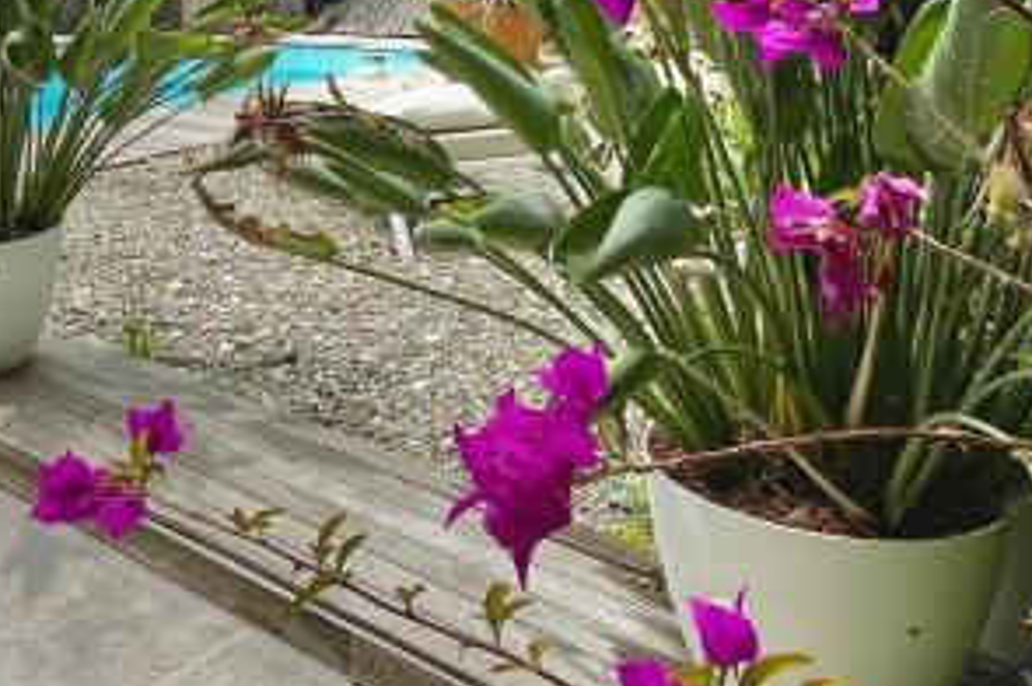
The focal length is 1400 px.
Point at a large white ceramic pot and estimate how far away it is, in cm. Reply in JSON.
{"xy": [841, 600], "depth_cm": 168.9}
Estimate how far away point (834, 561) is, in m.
1.678
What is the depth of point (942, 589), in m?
1.684
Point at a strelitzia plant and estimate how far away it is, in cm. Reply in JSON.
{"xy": [764, 120], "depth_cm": 174.3}
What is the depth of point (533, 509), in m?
1.293
